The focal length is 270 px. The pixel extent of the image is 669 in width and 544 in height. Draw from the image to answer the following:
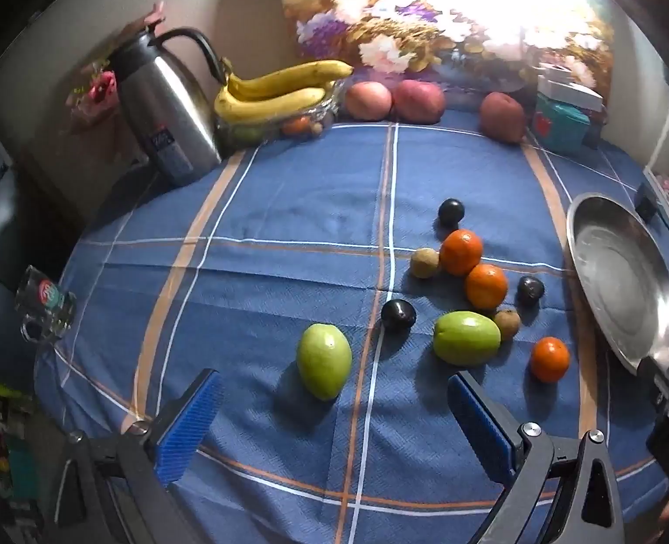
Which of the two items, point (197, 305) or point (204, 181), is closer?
point (197, 305)

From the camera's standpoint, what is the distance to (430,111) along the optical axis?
0.313 metres

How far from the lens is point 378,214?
0.257m

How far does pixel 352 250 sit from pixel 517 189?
21.0 centimetres

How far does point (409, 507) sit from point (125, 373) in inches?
11.80

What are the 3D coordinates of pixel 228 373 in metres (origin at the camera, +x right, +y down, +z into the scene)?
(-0.089, 0.083, 0.200)

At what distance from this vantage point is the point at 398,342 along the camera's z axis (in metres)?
0.193

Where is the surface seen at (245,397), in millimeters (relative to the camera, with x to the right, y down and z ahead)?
(-70, 98, 187)

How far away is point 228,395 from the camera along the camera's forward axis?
19.0 cm

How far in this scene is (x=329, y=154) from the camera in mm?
321

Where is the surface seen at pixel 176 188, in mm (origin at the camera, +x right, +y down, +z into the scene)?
(-246, -135, 356)

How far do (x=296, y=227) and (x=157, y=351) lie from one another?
193mm

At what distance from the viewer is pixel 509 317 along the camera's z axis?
0.167 metres

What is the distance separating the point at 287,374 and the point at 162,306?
0.167m

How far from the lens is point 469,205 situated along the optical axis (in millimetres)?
246

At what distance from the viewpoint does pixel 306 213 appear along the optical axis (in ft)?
0.895

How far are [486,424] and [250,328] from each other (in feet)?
0.635

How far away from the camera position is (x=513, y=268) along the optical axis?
0.205 m

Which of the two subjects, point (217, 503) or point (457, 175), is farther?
point (457, 175)

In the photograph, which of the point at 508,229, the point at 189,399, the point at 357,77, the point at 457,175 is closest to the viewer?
the point at 189,399

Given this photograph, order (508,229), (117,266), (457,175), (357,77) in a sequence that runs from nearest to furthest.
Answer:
(508,229), (457,175), (117,266), (357,77)

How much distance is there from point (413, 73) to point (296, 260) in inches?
14.02

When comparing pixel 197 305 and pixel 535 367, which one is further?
pixel 197 305
